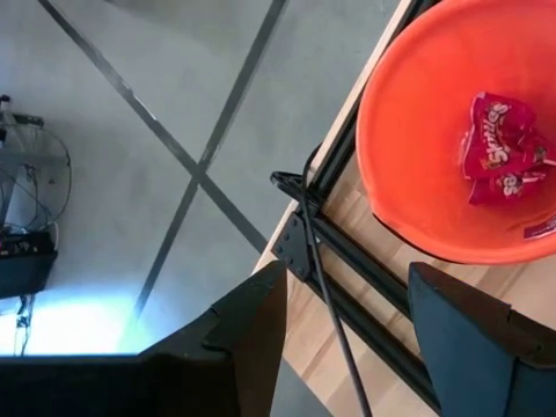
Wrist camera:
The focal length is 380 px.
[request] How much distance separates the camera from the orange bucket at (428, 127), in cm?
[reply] 31 centimetres
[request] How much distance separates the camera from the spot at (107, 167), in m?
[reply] 2.51 metres
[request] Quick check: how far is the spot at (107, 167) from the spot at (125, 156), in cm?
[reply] 23 centimetres
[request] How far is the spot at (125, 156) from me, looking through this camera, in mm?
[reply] 2363 millimetres
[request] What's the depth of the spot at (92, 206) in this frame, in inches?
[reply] 105 inches
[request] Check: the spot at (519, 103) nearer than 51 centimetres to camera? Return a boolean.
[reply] True
